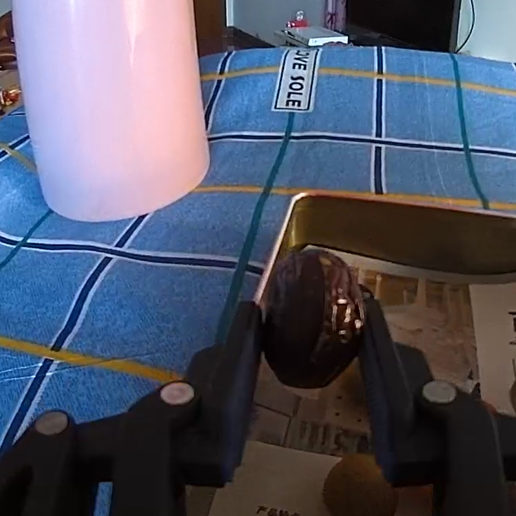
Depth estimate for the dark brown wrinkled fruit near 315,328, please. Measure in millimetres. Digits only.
98

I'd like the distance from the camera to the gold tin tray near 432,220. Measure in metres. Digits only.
0.203

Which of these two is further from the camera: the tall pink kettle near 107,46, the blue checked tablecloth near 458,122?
blue checked tablecloth

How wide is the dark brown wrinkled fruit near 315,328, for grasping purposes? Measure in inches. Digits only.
1.0

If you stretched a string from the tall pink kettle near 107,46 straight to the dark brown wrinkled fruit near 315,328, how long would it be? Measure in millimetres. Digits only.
200

